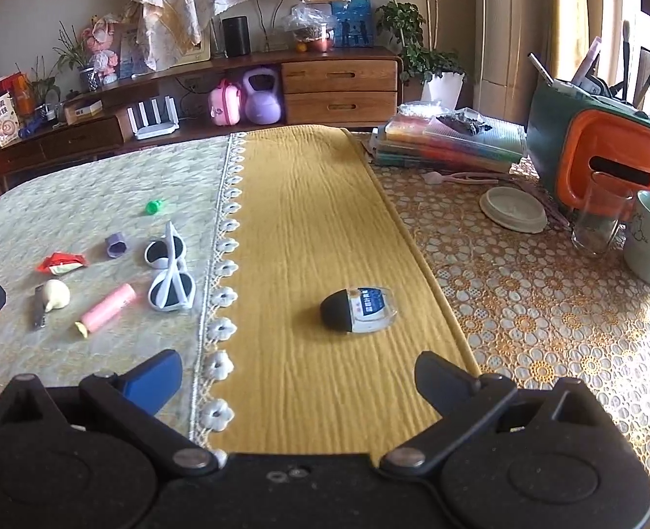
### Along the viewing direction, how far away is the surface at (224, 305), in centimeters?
27.5

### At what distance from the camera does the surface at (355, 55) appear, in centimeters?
139.2

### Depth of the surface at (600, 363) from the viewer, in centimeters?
21.6

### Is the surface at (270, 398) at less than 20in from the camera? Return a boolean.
true

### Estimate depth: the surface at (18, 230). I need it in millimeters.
397

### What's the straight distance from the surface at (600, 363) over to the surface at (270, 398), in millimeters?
250

